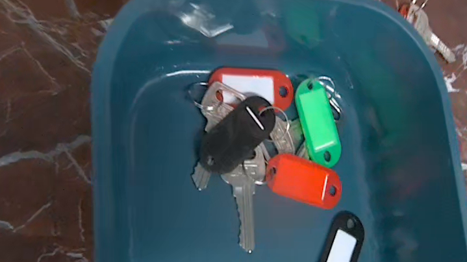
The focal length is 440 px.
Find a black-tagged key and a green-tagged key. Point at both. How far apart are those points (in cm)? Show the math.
Black-tagged key: at (230, 142), depth ≈ 22.6 cm
Green-tagged key: at (317, 120), depth ≈ 25.0 cm
Offset in the image plane ≈ 4.8 cm
Depth offset = 25.0 − 22.6 = 2.4 cm
Straight-line distance = √(offset in the image plane² + depth offset²) = √(4.8² + 2.4²) = 5.4 cm
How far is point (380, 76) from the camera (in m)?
0.236
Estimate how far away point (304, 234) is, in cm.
24.1
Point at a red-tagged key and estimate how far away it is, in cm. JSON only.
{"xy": [300, 180], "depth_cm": 24.0}
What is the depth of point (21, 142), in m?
0.190
